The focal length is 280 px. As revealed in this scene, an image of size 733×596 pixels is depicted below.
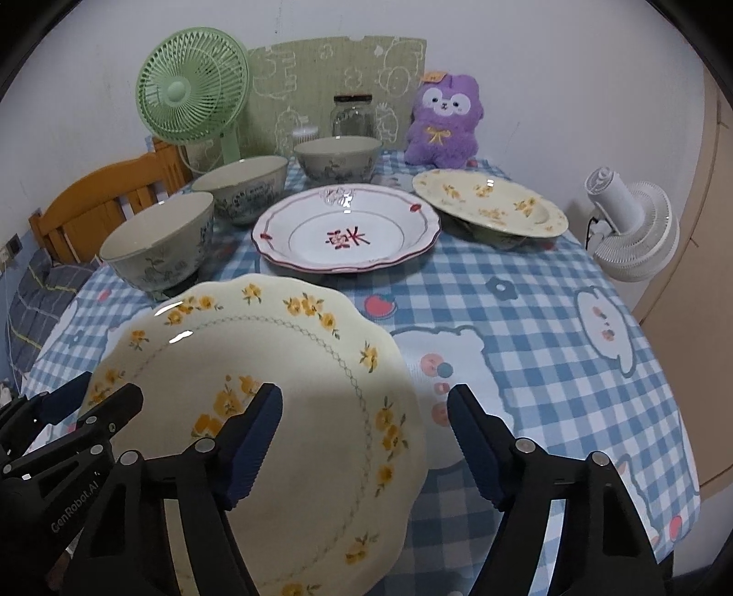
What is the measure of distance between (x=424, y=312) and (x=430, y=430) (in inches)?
3.60

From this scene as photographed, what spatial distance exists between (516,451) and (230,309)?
18.6cm

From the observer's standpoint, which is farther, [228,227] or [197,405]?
[228,227]

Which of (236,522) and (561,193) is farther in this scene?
(561,193)

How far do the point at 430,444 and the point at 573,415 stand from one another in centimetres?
10.3

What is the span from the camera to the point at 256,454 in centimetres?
8.0

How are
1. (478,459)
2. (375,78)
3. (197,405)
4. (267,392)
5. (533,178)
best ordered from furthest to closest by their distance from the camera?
1. (533,178)
2. (375,78)
3. (197,405)
4. (267,392)
5. (478,459)

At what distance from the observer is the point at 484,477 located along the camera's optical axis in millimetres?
70

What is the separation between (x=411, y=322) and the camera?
0.201 metres

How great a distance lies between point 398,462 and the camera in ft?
0.351

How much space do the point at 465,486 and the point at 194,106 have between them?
1.729 feet

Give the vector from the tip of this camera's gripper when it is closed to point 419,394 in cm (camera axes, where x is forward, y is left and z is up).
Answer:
(3.3, -3.2, -1.0)

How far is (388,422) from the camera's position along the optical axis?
0.405ft

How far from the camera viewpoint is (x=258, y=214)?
11.60 inches

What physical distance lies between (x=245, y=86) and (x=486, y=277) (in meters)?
0.420

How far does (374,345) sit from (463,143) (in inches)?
17.88

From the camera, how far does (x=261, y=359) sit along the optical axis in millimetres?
170

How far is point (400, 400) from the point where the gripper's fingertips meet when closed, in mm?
16

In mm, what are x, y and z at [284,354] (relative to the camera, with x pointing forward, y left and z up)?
(170, 50, -24)

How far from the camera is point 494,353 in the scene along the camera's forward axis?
0.591 ft

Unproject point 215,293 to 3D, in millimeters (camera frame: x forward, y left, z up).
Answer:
(182, 107, 16)

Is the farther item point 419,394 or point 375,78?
point 375,78

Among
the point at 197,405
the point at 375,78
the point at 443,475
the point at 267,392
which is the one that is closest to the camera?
the point at 267,392

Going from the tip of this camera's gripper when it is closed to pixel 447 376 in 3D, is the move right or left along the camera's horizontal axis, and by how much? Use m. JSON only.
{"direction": "right", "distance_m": 0.051}

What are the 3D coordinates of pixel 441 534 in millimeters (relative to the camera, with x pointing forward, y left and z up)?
(104, -38, -108)

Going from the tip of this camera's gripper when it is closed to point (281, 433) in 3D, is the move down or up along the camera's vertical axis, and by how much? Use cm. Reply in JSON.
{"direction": "down", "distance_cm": 2.8}

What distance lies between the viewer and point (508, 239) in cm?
28.8
